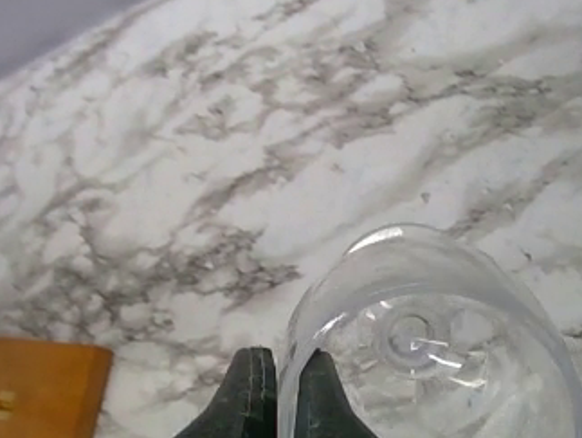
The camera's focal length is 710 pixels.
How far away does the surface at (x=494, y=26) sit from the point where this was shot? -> 49.0 cm
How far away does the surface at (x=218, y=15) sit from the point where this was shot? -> 68.0 cm
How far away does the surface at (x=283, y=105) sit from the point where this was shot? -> 58.1 cm
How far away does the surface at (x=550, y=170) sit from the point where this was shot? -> 42.3 cm
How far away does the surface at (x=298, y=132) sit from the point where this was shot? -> 55.9 cm
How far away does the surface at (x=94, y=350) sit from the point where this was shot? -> 57.0 cm
